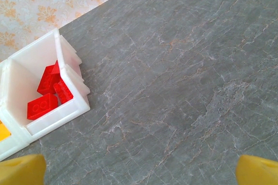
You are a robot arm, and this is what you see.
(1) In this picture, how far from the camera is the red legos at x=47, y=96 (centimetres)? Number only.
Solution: 32.8
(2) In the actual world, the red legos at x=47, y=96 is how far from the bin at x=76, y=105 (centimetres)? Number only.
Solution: 6.8
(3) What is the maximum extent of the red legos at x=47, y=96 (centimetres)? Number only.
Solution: 5.5
